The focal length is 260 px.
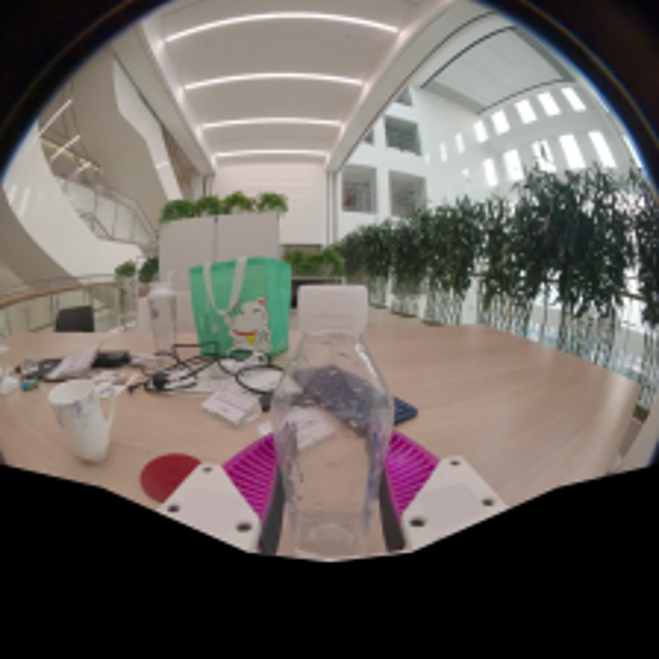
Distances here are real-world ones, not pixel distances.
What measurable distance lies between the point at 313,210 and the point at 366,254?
3.847 meters

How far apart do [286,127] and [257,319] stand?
24.063 feet

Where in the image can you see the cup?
(86, 419)

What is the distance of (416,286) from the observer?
339.5 cm

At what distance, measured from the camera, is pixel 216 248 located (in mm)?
2725

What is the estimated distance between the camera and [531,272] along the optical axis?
1.629 m

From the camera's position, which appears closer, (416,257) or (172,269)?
(172,269)

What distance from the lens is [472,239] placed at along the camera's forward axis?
7.659ft

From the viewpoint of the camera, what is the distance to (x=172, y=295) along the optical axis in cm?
61.1

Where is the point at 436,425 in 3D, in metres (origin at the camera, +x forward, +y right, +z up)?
(0.352, 0.162, -0.149)

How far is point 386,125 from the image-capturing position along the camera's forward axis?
16.566ft

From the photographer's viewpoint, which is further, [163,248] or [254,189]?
[254,189]

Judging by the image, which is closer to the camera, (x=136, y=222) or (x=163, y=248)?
(x=163, y=248)

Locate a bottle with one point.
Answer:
(336,428)

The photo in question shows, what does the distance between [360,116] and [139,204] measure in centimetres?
544.7

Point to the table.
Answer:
(501,383)

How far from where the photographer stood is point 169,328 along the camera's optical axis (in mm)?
619

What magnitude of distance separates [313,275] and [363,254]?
5.962 feet

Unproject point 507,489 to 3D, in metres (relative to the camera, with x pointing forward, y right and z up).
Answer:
(0.187, 0.198, -0.181)

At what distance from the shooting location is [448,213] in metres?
2.513
